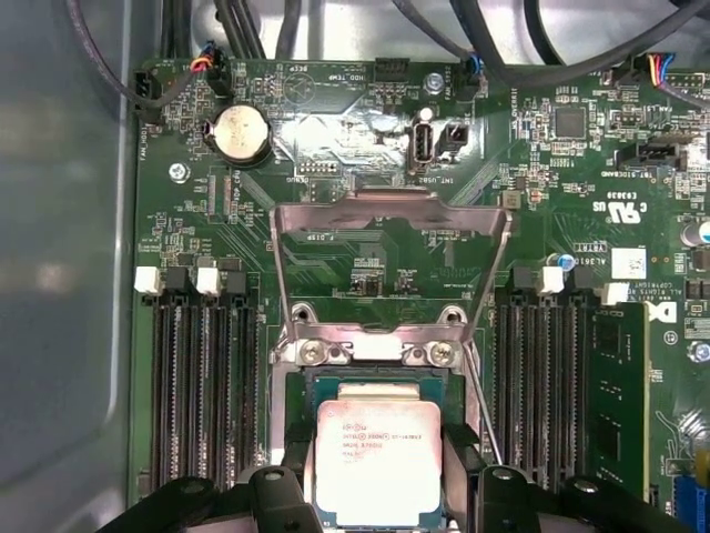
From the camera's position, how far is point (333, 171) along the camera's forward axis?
0.545 feet

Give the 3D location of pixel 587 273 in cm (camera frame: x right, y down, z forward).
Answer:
(7.9, 0.1, 14.7)

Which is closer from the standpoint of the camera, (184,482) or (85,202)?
(184,482)

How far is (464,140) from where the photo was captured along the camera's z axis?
158mm

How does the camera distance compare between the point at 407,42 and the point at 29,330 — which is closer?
the point at 29,330

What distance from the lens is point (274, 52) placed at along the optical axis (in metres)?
0.182

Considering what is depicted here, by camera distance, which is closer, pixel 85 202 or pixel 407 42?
pixel 85 202

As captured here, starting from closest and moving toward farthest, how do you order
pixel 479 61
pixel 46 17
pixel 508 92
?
1. pixel 46 17
2. pixel 479 61
3. pixel 508 92

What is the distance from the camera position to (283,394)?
0.161 m

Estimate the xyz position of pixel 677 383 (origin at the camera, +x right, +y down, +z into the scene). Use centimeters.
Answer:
(12.2, 4.2, 16.4)

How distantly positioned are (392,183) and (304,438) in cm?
9.5

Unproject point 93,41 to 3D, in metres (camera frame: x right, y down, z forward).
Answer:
(-0.078, -0.069, 0.130)

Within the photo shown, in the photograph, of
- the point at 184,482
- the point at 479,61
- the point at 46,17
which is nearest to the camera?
the point at 184,482

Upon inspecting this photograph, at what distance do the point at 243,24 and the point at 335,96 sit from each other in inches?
2.04

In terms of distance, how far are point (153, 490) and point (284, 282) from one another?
3.55 inches

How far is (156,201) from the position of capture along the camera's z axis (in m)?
0.165

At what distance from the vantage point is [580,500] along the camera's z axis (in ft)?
0.315

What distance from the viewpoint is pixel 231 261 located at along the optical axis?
0.165m

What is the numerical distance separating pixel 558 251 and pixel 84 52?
6.95 inches

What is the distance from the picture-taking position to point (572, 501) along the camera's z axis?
0.097 metres

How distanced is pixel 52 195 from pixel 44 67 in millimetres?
35

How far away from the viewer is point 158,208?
0.541ft

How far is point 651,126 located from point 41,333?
0.720ft
